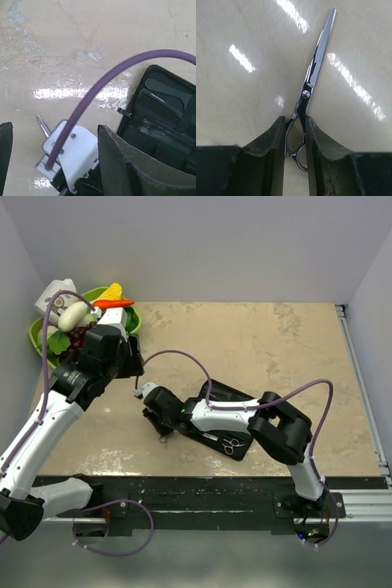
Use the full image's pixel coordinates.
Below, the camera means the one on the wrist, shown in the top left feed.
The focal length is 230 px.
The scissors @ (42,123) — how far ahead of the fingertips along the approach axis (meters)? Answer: It's 0.142 m.
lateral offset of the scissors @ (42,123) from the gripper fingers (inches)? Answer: For the scissors @ (42,123): 1.3 in left.
